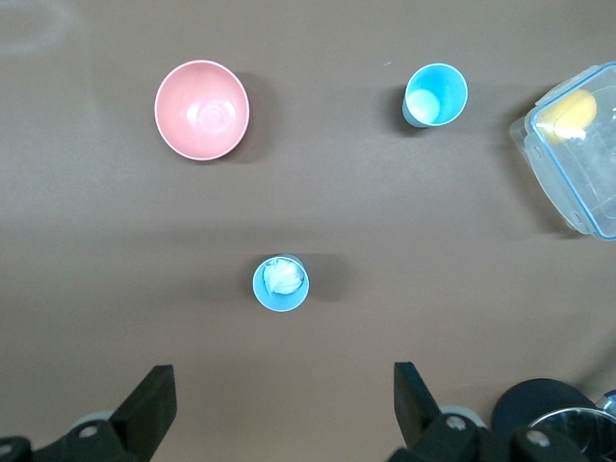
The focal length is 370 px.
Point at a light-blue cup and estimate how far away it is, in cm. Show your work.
Position in the image: (437, 90)
Endpoints: (435, 64), (435, 126)
Apparent size = 126 − 64 = 62 px
Real size ≈ 8.6 cm
Depth = focal length × real size / apparent size = 370 × 8.6 / 62 = 51.3 cm
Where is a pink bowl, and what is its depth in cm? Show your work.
Position in the image: (202, 110)
Endpoints: (202, 61), (202, 160)
Apparent size = 160 − 61 = 99 px
Real size ≈ 13.6 cm
Depth = focal length × real size / apparent size = 370 × 13.6 / 99 = 50.8 cm
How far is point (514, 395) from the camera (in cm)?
57.1
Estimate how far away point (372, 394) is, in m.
0.602
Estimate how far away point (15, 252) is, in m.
0.610
